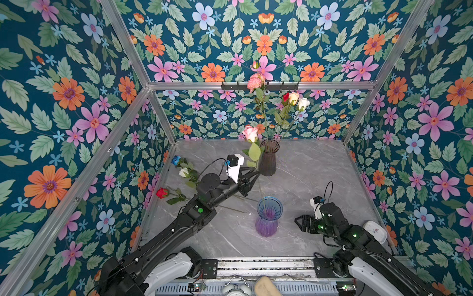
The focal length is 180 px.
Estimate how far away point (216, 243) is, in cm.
82.4
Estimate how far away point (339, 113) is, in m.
1.10
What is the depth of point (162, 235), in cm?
47.4
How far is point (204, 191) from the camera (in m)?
0.51
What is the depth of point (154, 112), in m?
1.05
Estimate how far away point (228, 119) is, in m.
1.13
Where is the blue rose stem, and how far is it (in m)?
(176, 160), 1.057 m
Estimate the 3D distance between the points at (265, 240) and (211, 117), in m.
0.76
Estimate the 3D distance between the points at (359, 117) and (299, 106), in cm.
52.9
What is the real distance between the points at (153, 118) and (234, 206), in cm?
68.5
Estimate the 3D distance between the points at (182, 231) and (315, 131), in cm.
102.0
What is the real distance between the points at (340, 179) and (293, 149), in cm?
33.0
